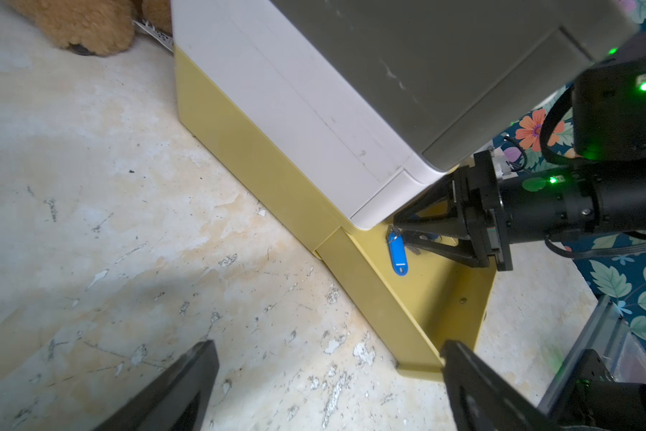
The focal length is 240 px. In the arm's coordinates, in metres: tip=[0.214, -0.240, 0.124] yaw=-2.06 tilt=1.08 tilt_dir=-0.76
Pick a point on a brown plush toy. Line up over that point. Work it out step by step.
Brown plush toy: pixel (87, 26)
Spot straight below the gripper: (266, 363)
Error right in the image ≈ -0.187 m
Error up in the image ≈ 0.218 m
Image right, in the arm's axes = (cos(yaw), sin(yaw)) = (cos(-2.06), sin(-2.06)) = (-0.470, -0.883)
Image up, in the arm's axes = (-sin(yaw), cos(yaw)) = (0.883, -0.470)
Move = error right * image right + error up * image up = -0.187 * (-0.470, -0.883) + 0.218 * (0.883, -0.470) = (0.280, 0.063) m
Target = tip + move = (0.214, -0.240) + (0.280, 0.063) = (0.494, -0.177) m
Distance to move = sqrt(0.280^2 + 0.063^2) = 0.287 m
Lined up before the move (within 0.02 m)? 0.287 >= 0.02, so no
